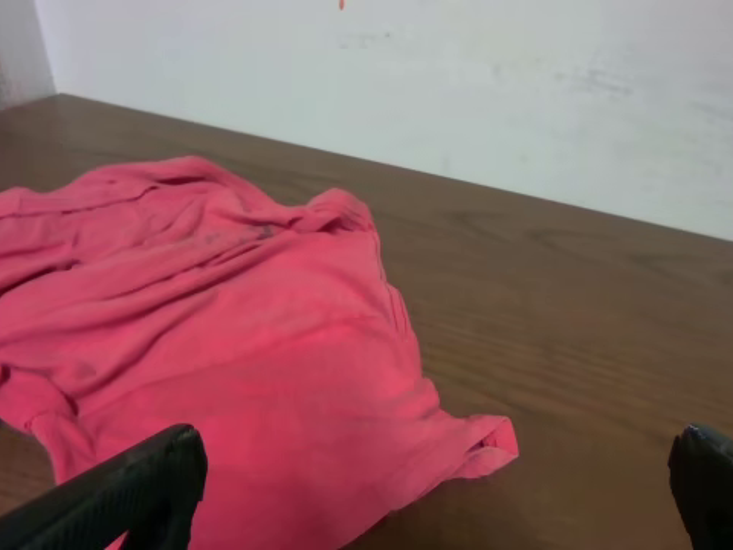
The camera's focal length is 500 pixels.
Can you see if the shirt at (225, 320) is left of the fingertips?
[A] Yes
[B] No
A
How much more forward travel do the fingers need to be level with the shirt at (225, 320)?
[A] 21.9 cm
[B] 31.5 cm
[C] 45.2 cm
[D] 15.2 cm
A
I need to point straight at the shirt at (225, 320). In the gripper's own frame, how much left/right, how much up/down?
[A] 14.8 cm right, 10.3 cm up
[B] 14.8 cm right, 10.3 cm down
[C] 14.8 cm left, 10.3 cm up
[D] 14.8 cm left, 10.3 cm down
D
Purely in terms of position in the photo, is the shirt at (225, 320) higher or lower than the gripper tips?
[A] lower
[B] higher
B
